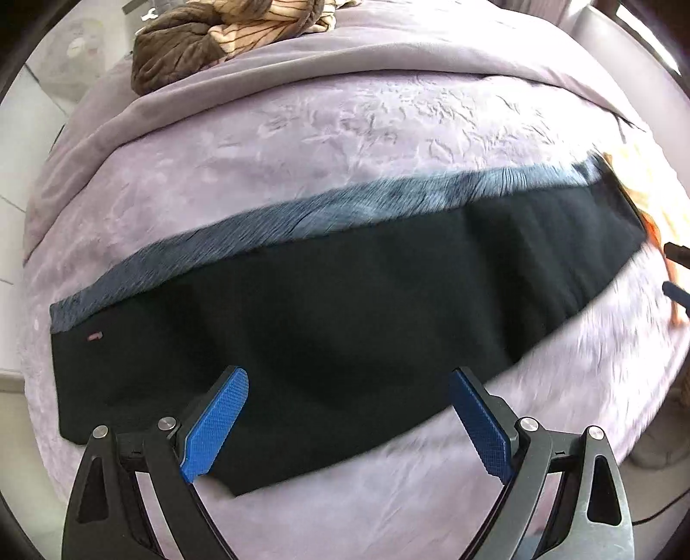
So how far away from us is pixel <280, 103> in this picture?
A: 23 cm B: 16 cm
A: 23 cm
From where this photo was taken, how far away is pixel <505, 354>?
A: 16 cm B: 23 cm
A: 16 cm
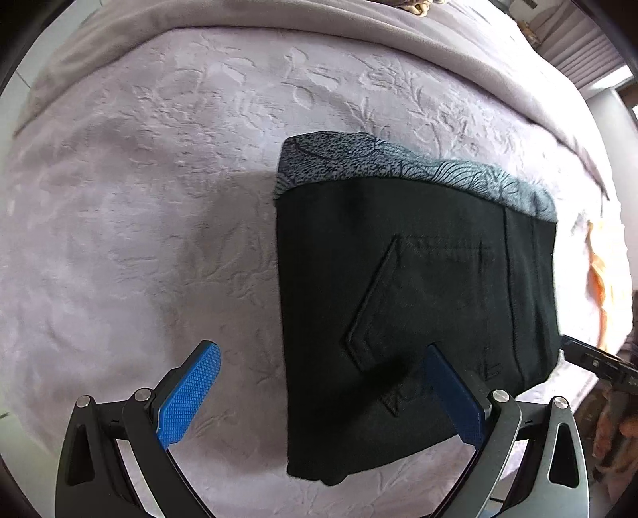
So how far away from us is pixel <126, 234> in this picture?
A: 14 cm B: 33 cm C: 50 cm D: 22 cm
A: 14 cm
From where this photo was taken, how far away is pixel <374, 270>?
A: 7 cm B: 11 cm
B: 11 cm
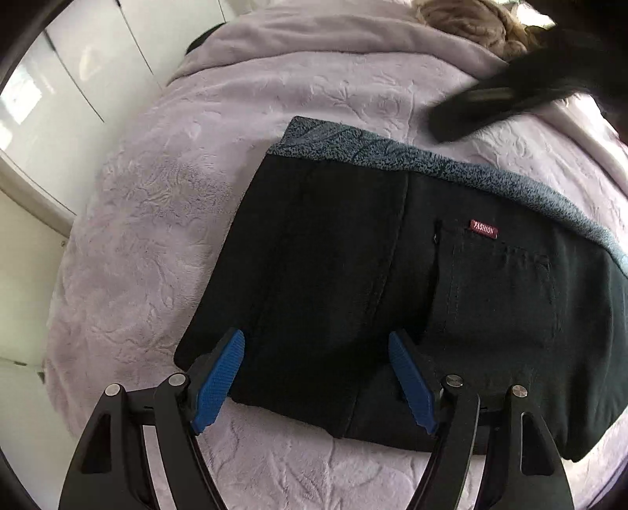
So how far away from us is pixel <167, 361> in this picture?
A: 10 cm B: 22 cm
A: 10 cm
From where this photo was taken, how far away is pixel <176, 132>?
A: 10 cm B: 16 cm
B: 16 cm
